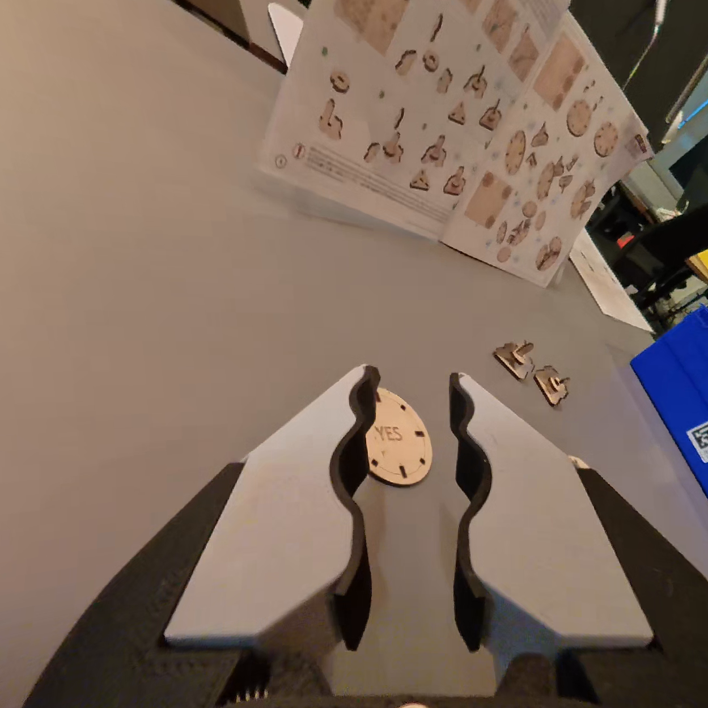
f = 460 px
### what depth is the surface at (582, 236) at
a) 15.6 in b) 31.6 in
b

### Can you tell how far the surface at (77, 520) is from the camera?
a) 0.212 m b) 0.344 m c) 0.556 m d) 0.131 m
d

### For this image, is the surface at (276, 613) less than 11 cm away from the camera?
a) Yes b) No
a

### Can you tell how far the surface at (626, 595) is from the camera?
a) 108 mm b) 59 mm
b

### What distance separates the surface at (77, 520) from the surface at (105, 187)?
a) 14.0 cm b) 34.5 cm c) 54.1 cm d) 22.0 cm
a

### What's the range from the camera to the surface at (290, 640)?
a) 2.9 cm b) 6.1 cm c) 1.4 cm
b

